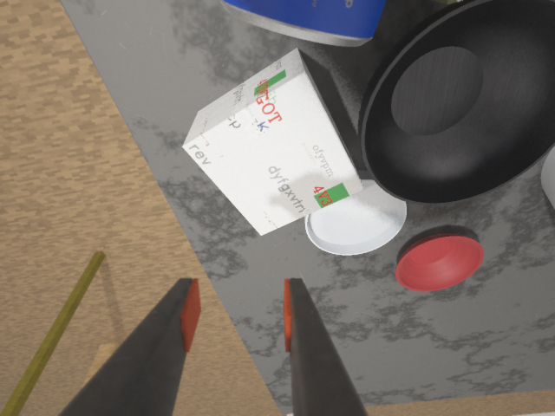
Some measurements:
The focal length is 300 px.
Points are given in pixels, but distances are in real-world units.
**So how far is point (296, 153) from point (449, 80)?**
5 inches.

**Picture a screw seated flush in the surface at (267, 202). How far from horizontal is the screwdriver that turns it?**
90°.

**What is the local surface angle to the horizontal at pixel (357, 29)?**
36°.

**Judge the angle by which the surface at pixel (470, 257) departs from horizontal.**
52°.

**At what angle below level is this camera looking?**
51°.

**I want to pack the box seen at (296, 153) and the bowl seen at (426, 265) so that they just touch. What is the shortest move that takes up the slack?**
5 inches.

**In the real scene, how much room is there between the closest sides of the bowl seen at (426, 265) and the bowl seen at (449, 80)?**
3 inches.

